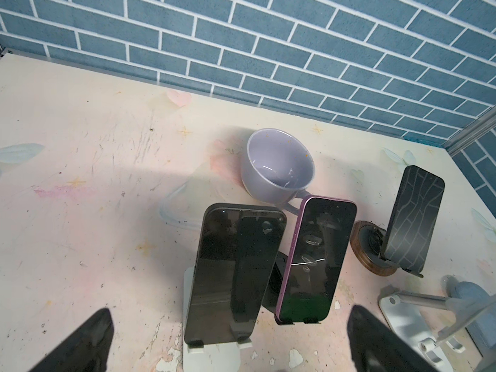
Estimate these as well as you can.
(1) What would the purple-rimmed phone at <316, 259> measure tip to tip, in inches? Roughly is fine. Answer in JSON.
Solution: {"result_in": 6}
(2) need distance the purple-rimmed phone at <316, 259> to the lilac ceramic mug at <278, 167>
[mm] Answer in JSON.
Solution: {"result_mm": 194}
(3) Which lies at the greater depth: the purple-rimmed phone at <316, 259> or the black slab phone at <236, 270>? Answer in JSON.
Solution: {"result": "purple-rimmed phone"}
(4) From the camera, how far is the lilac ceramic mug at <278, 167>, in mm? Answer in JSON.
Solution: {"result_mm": 437}
